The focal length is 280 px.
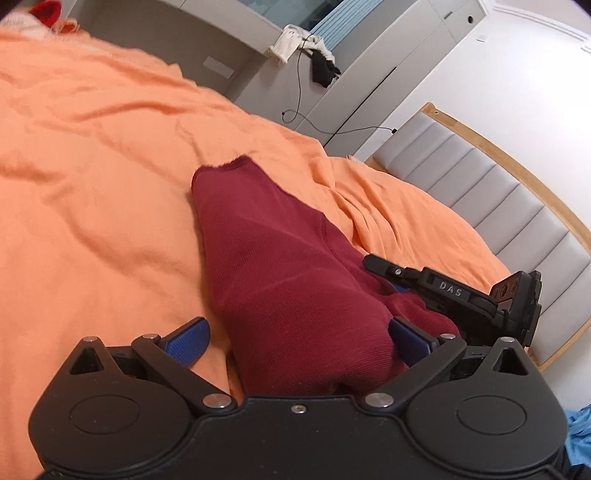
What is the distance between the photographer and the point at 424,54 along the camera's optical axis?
158.4cm

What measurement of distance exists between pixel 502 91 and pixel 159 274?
212.8 centimetres

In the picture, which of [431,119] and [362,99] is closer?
[431,119]

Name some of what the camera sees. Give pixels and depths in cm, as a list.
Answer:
- wrinkled orange bed cover [92,185]: 15.1 cm

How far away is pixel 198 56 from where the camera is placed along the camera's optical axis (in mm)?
1570

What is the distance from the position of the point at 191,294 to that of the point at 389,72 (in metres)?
2.156

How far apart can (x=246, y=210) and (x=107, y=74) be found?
37.0 centimetres

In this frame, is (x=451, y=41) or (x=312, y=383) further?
(x=451, y=41)

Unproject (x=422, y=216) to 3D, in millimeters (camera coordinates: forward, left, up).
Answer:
(635, -296, 98)

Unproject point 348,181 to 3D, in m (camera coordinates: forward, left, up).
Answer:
(0.662, -0.114, 0.185)

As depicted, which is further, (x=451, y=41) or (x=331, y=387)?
(x=451, y=41)

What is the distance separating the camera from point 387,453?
4.6cm

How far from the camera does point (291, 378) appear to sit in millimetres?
112

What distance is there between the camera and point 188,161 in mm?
272

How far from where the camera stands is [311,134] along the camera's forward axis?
184.8 centimetres

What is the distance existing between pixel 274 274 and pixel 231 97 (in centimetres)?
190.8

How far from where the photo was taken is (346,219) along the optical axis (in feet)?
1.501

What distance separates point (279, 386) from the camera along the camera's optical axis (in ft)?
0.374
